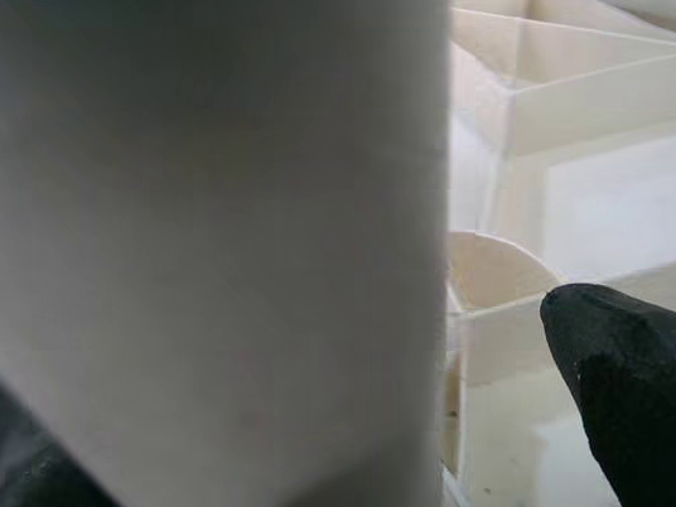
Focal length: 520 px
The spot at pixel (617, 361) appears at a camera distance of 7.1 centimetres.
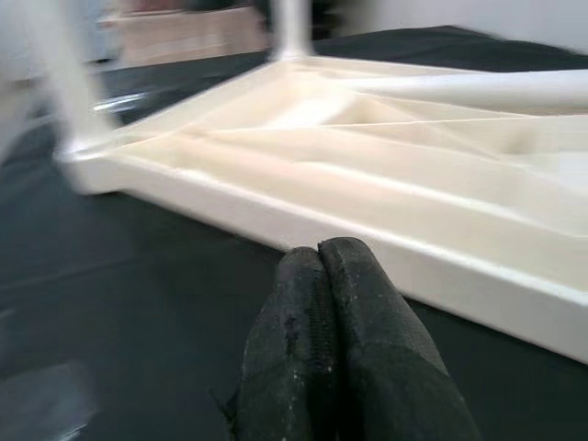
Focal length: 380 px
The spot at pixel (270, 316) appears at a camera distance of 6.7 centimetres.
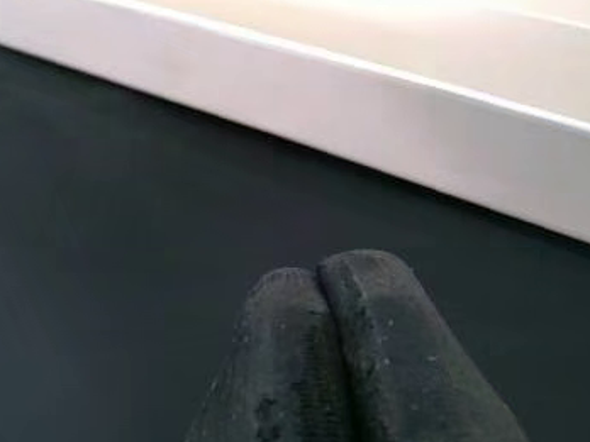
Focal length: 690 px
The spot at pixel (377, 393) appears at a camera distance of 6.0 centimetres.
